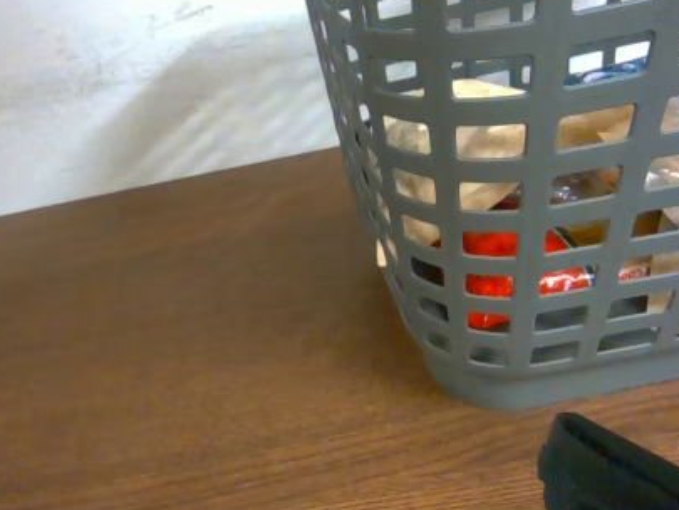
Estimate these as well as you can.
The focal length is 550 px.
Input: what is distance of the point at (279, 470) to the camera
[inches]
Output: It's roughly 11.3 inches from the lens.
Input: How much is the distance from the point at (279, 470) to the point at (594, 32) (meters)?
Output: Best guess: 0.240 meters.
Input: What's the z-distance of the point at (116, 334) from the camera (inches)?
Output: It's 15.5 inches away.
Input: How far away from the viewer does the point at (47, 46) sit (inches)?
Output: Somewhere near 20.4 inches.
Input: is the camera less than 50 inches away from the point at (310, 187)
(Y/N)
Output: Y
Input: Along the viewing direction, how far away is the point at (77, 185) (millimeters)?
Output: 602 millimeters or so.
